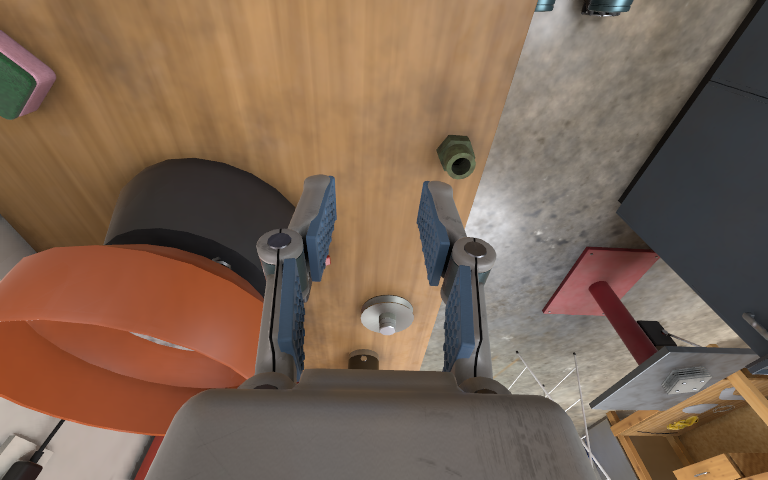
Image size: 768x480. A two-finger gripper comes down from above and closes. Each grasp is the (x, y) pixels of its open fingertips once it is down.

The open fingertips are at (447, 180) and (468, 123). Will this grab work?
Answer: Yes

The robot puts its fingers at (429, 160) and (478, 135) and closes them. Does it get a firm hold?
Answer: Yes

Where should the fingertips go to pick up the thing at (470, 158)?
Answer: [[431, 163], [479, 139]]

